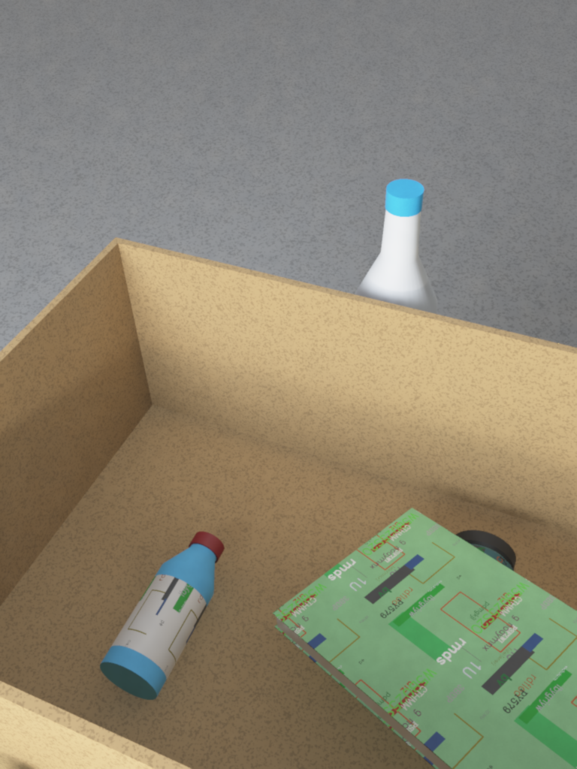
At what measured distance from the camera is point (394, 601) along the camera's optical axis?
619 millimetres

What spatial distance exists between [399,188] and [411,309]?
9.8 centimetres

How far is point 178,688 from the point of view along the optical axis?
65.2 centimetres

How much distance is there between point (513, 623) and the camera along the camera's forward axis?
1.949 feet

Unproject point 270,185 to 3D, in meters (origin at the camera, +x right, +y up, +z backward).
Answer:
(-0.060, 0.655, -2.593)

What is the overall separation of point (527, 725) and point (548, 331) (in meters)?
1.642

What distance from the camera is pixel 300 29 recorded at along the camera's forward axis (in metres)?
3.534

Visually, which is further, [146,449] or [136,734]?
[146,449]

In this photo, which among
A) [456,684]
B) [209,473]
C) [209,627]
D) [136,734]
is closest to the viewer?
[456,684]

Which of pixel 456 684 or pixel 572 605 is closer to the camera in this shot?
pixel 456 684

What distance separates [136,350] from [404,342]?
0.295m

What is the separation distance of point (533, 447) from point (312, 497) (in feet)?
0.723

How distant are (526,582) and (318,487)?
239mm

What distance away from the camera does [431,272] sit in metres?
2.235

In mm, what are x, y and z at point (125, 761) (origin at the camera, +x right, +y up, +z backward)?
(-86, -198, -414)

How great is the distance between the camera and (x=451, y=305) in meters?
2.128

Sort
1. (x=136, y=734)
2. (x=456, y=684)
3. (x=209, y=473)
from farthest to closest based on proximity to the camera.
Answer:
(x=209, y=473), (x=136, y=734), (x=456, y=684)

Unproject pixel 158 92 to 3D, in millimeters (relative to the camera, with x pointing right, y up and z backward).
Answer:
(-511, 1150, -3111)

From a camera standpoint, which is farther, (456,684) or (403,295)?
(403,295)

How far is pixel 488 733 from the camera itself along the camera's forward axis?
1.717ft

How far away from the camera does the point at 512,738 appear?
1.703 feet

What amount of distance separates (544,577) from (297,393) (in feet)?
0.934

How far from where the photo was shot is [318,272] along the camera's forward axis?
7.377ft
